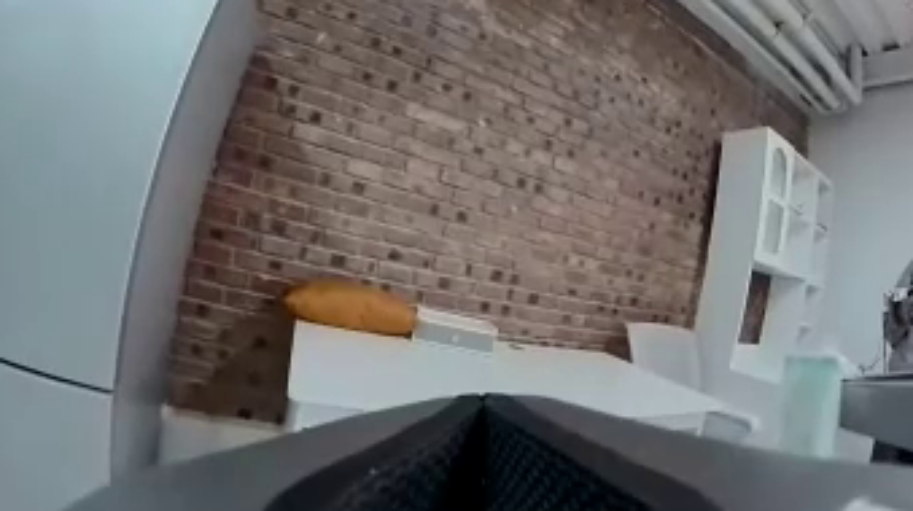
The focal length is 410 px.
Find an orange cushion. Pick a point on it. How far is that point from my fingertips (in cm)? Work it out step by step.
Where the fingertips would meet: pixel (516, 390), depth ≈ 11.0 cm
Orange cushion: pixel (346, 305), depth ≈ 106.3 cm
Forward = object depth - fingertip depth = 106.3 - 11.0 = 95.3 cm
Right of the fingertips ≈ -39.6 cm
Down from the fingertips ≈ 22.5 cm
Total distance = √(forward² + right² + down²) = √(95.3² + (-39.6)² + 22.5²) = 105.6 cm
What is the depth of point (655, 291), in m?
1.864
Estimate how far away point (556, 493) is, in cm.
7.8
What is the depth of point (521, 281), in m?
1.519
